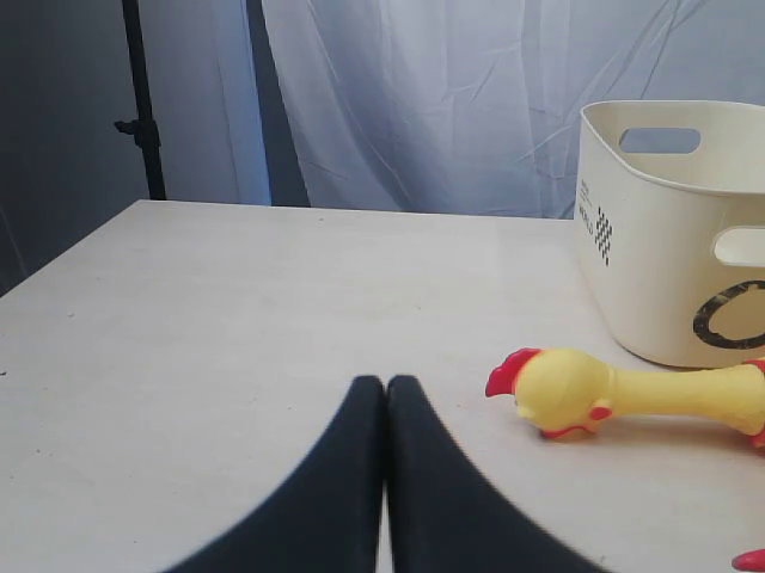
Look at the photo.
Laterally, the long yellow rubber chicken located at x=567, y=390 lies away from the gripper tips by four inches to the right.
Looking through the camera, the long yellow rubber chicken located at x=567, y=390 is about fourteen inches away.
